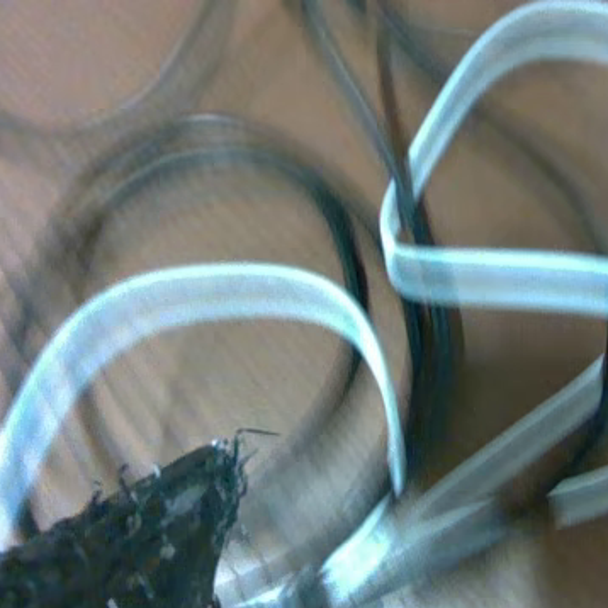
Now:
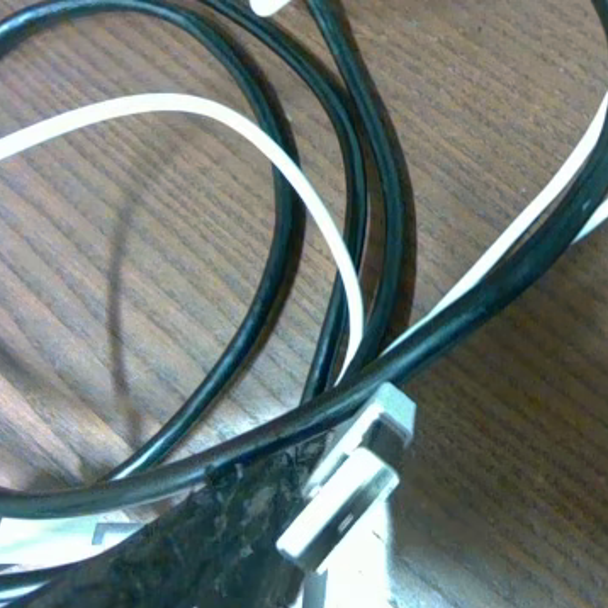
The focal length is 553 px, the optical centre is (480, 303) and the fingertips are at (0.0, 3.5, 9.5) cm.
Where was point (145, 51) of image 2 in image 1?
[248, 222]
